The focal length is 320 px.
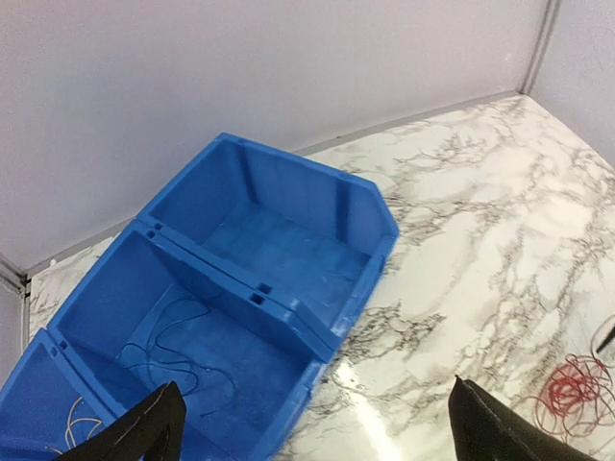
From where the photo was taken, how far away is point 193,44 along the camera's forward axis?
32.7cm

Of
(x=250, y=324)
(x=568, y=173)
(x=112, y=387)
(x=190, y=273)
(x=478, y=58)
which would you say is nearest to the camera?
(x=112, y=387)

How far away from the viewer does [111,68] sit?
0.978 feet

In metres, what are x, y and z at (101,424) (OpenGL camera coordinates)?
(-0.242, -0.213, -0.273)

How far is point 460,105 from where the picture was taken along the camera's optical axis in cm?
58.7

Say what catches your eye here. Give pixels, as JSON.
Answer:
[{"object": "dark cable", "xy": [177, 354]}]

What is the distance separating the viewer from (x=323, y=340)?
0.27 m

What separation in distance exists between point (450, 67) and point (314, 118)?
0.958 ft

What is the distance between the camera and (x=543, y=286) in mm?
349

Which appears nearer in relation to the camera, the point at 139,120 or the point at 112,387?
the point at 112,387

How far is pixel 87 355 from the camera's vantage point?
0.803 feet

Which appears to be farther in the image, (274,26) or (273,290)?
(274,26)

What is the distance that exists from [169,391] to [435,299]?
1.080 ft

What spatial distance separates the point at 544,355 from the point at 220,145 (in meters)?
0.46

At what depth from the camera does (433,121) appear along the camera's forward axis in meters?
0.55

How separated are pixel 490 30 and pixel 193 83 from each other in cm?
55.6

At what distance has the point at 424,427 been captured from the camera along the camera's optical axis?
0.28 m

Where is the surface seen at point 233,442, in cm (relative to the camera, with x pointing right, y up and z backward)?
(-8.1, -20.7, -27.5)
